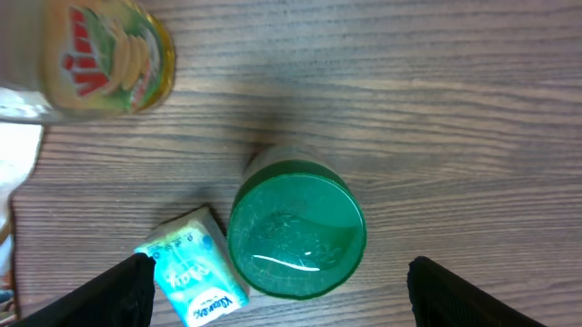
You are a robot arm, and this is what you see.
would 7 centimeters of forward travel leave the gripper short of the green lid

no

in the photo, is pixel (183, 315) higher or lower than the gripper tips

lower

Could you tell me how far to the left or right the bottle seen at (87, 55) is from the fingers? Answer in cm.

7.2 left

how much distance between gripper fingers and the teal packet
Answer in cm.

13.2

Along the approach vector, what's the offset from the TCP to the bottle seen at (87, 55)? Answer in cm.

3.9

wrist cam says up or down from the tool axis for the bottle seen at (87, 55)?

up

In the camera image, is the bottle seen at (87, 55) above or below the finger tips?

above

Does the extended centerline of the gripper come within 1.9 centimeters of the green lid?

yes

